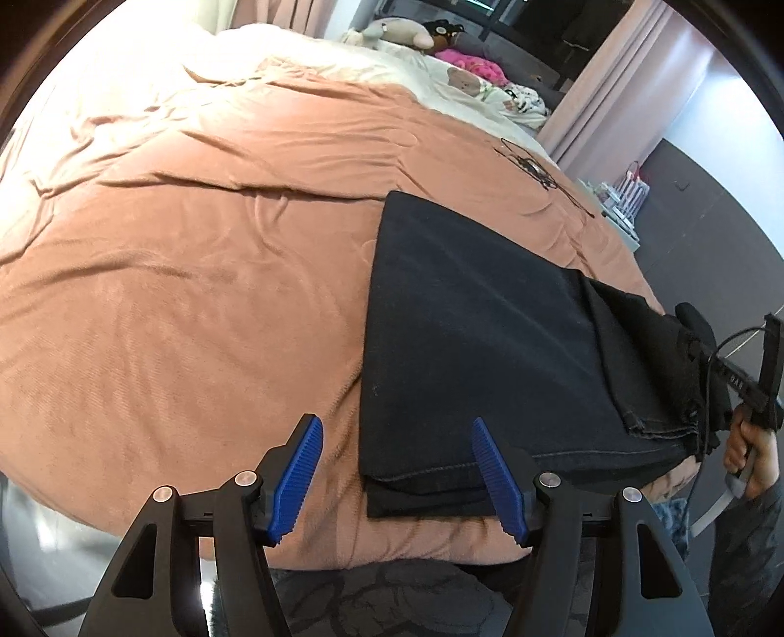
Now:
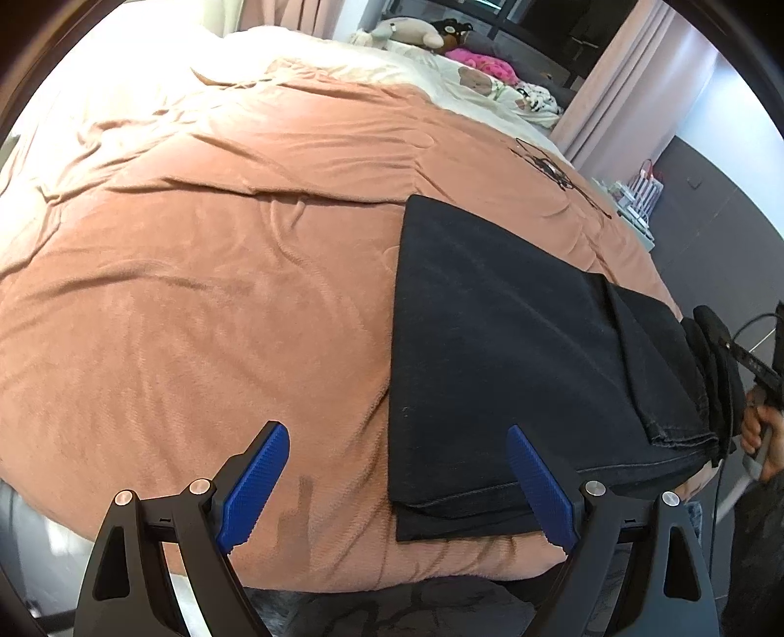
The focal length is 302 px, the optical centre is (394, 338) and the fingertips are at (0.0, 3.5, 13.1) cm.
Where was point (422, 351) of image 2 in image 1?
[394, 335]
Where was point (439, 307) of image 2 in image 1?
[412, 295]
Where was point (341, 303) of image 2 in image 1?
[319, 291]
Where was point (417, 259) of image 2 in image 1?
[393, 251]
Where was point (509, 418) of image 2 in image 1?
[482, 398]
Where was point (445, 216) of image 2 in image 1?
[423, 212]
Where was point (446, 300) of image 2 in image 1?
[420, 288]
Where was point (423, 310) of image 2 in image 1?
[397, 297]
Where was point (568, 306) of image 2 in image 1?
[543, 299]
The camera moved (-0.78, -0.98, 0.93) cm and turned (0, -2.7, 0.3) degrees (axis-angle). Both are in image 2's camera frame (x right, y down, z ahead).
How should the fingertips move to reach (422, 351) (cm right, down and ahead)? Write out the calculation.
Same point in image 1: (394, 335)
Lens distortion: small
With the camera's turn undone = (394, 335) rotated by (0, 2.7, -0.3) degrees = (408, 335)
Parallax in y = 335 − 351 = -16 px
Pixels from centre = 335 − 338 = -3 px
Depth = (focal length × move down − pixels from centre × move ahead) / parallax = (302 × (-0.98) − (-3) × 0.93) / (-16) = (-295.96 − (-2.79)) / (-16) = -293.17 / (-16) = 18.3 cm
Right of the camera = (x − centre x) × depth / focal length = (422 − 394) × 18.3 / 302 = 1.7 cm
Down from the camera = (y − centre y) × depth / focal length = (351 − 338) × 18.3 / 302 = 0.8 cm
Offset = (right, down, depth) − fingertips = (1.7, 0.8, 18.3) − (0.0, 3.5, 13.1) = (1.7, -2.7, 5.2) cm
Would the fingertips close on that exact spot? no
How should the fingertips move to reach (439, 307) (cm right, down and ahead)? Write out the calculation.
Same point in image 1: (412, 295)
Lens distortion: small
With the camera's turn undone = (412, 295) rotated by (0, 2.7, -0.3) degrees = (426, 295)
Parallax in x = 426 − 439 = -13 px
Pixels from centre = 426 − 394 = 32 px
Depth = (focal length × move right − pixels from centre × move ahead) / parallax = (302 × (-0.78) − 32 × 0.93) / (-13) = (-235.56 − 29.76) / (-13) = -265.32 / (-13) = 20.4 cm
Right of the camera = (x − centre x) × depth / focal length = (439 − 394) × 20.4 / 302 = 3.0 cm
Down from the camera = (y − centre y) × depth / focal length = (307 − 338) × 20.4 / 302 = -2.1 cm
Offset = (right, down, depth) − fingertips = (3.0, -2.1, 20.4) − (0.0, 3.5, 13.1) = (3.0, -5.6, 7.3) cm
Would the fingertips close on that exact spot? no
